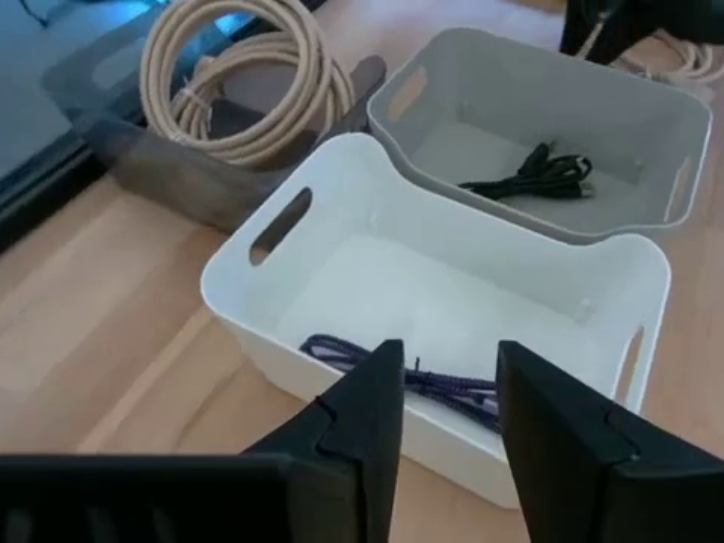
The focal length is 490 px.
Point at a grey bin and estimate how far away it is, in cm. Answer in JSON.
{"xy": [490, 95], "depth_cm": 39.4}
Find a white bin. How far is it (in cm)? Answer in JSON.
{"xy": [395, 264], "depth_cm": 32.7}
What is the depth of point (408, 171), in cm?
30.3
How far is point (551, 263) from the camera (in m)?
0.286
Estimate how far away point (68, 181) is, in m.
0.357
